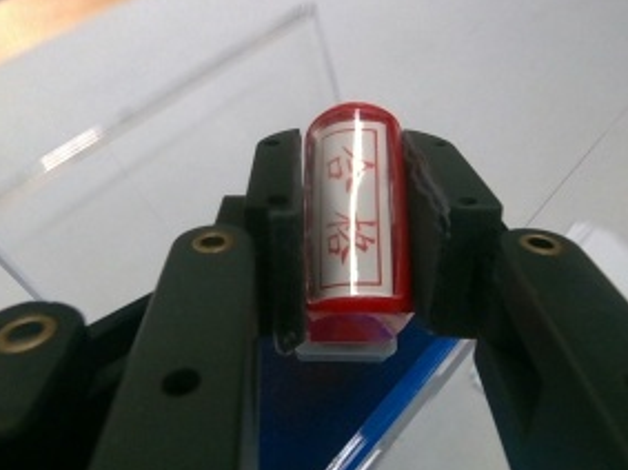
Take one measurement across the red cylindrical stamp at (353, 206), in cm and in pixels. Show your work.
Physical span ~ 5.2 cm
Endpoints: (349, 105), (360, 342)
Span in the image = sqrt((360 - 349)**2 + (342 - 105)**2) = 237 px
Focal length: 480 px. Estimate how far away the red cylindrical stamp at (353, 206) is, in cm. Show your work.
Depth = focal length * physical span / span in the image = 480 * 5.2 / 237 = 10.5 cm
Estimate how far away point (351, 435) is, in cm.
17.2
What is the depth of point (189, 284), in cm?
6.9
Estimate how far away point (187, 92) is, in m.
0.288
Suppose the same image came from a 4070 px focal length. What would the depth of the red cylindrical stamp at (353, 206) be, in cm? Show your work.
Depth = focal length * physical span / span in the image = 4070 * 5.2 / 237 = 89.3 cm
